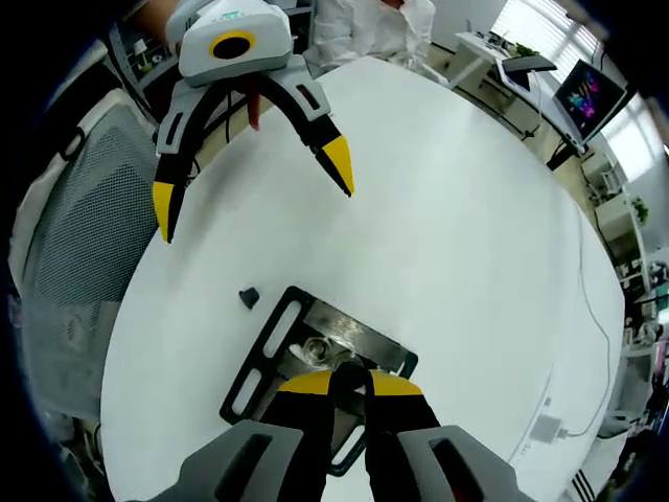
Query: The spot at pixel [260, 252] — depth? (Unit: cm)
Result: roughly 19.9 cm
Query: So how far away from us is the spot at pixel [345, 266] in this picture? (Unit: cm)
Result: roughly 20.5 cm
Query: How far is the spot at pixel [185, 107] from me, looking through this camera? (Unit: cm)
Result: roughly 9.9 cm
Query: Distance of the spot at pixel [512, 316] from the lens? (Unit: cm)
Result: roughly 21.2 cm
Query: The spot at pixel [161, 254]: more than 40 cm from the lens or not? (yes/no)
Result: no
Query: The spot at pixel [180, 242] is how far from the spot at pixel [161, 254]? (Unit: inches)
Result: roughly 1.2 in
